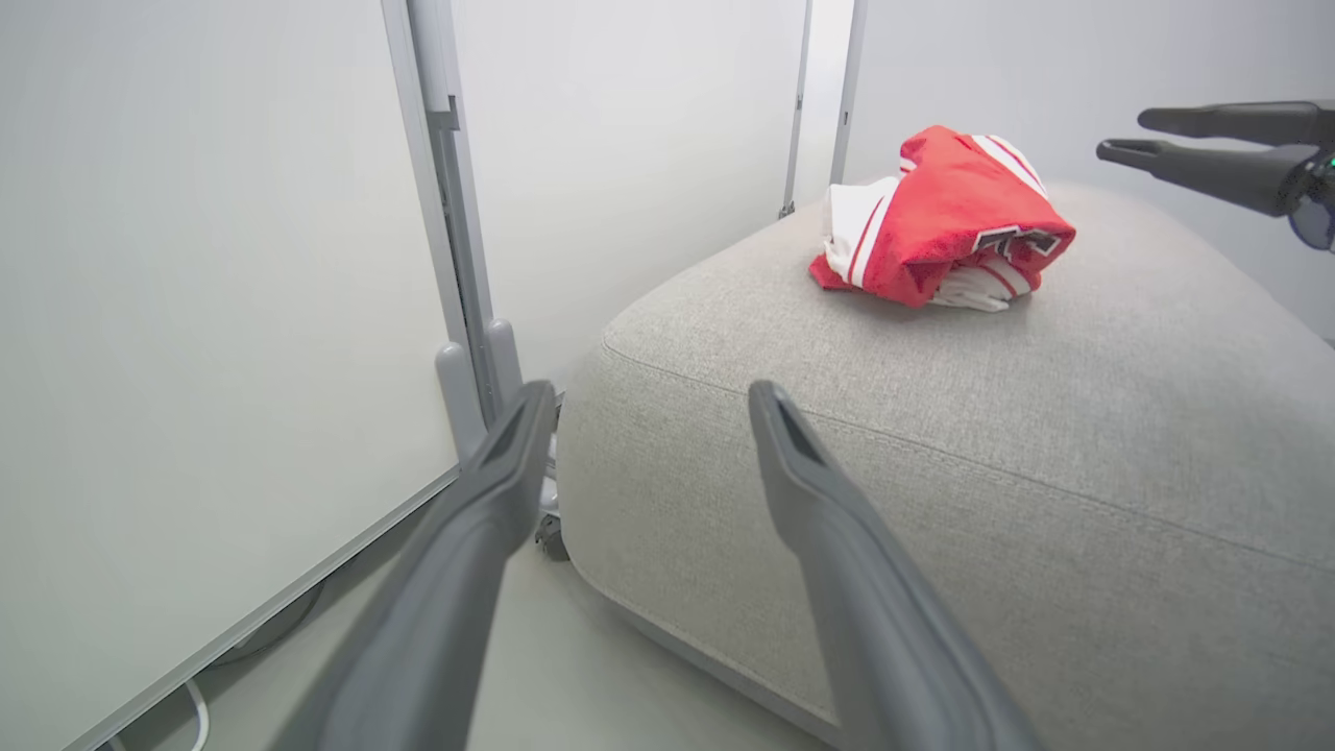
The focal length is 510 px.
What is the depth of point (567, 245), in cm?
73.4
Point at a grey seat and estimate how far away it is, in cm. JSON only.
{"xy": [1082, 436], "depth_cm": 25.3}
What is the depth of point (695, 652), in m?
0.42
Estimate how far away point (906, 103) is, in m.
1.21
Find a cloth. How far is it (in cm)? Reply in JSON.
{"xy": [956, 222], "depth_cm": 31.2}
